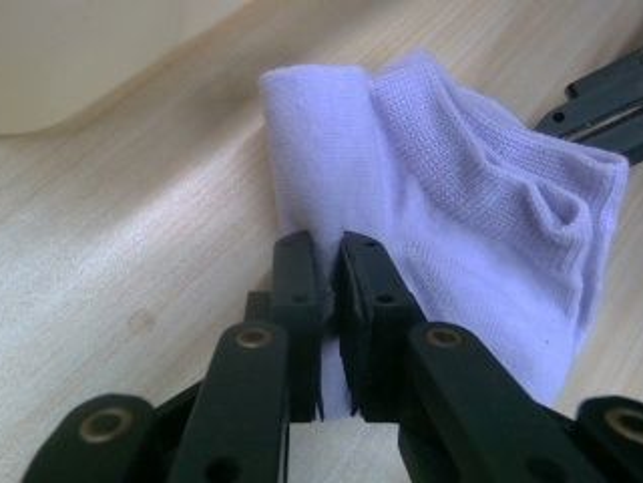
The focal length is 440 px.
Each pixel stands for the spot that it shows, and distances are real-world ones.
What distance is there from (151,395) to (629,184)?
185 mm

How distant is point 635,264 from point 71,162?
0.629 ft

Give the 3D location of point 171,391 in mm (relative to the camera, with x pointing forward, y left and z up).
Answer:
(103, 37, -37)

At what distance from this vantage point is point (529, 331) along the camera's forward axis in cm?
10.6

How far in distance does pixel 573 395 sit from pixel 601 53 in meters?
0.133

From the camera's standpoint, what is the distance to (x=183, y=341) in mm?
106

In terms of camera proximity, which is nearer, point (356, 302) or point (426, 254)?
point (356, 302)

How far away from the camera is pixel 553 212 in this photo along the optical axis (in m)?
0.111

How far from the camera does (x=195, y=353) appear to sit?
0.107 metres

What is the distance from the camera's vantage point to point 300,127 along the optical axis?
0.092 meters

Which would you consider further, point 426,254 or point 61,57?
point 426,254

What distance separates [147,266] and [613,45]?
0.657ft

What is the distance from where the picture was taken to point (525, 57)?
0.167 meters

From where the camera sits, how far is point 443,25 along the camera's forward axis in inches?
6.09

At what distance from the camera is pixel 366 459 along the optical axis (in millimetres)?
119

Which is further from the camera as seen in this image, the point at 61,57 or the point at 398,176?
the point at 398,176

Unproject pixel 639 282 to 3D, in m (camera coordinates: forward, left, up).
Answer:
(0.170, -0.116, -0.015)

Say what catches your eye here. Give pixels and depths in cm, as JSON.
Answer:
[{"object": "lilac cloth", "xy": [461, 190], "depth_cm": 11.1}]
